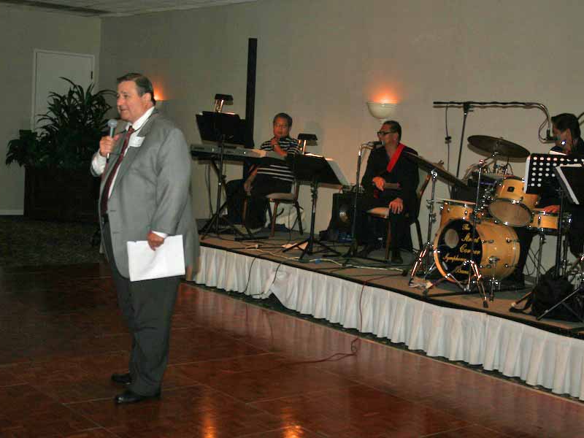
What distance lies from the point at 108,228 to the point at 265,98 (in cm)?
613

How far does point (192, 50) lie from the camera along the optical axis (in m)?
10.7

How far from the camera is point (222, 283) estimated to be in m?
7.04

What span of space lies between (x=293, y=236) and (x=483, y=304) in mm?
3527

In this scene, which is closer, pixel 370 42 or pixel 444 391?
pixel 444 391

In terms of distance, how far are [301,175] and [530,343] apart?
7.94 ft

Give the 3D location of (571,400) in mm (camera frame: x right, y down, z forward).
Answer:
(1583, 1029, 4400)

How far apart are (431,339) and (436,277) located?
1.01 meters

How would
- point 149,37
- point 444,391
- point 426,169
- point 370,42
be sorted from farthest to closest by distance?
1. point 149,37
2. point 370,42
3. point 426,169
4. point 444,391

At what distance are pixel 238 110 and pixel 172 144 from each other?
6.51 meters

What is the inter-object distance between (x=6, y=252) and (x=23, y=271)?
123 centimetres

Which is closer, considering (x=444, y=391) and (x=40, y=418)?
(x=40, y=418)

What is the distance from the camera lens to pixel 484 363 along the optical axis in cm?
489

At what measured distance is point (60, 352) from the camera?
460 cm

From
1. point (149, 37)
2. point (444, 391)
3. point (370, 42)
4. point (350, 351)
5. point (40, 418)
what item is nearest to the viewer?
point (40, 418)

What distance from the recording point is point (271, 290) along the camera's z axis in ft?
21.3

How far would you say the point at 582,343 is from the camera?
14.4ft

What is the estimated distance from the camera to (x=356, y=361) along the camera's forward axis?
4885mm

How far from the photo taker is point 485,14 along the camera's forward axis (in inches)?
286

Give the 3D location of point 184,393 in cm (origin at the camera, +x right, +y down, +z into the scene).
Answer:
(-56, 90, 399)

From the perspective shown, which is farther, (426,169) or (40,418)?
(426,169)

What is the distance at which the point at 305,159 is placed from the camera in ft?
20.5

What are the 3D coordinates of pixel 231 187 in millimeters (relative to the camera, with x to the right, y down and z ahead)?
(-685, -361, 8773)
